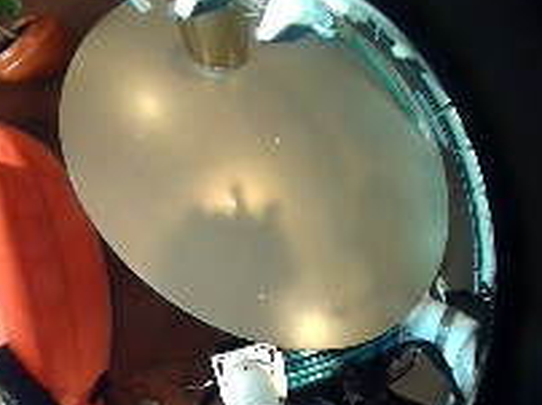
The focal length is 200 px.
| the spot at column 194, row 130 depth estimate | 12 in |
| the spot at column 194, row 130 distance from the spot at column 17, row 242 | 25 in |
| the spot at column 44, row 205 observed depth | 18 in |
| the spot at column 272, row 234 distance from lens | 12 in |
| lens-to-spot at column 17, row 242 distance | 10 in |
